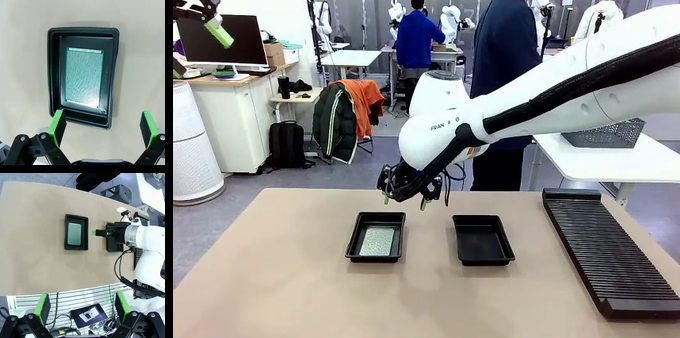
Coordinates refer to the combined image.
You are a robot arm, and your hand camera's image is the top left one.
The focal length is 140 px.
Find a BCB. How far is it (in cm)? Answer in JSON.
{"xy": [83, 76], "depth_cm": 28.4}
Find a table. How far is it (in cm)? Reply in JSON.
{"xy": [152, 12], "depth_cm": 23.0}
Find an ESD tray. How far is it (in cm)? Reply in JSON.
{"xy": [53, 95], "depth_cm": 28.7}
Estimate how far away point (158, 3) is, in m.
0.224
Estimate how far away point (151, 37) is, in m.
0.240
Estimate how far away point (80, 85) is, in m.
0.290
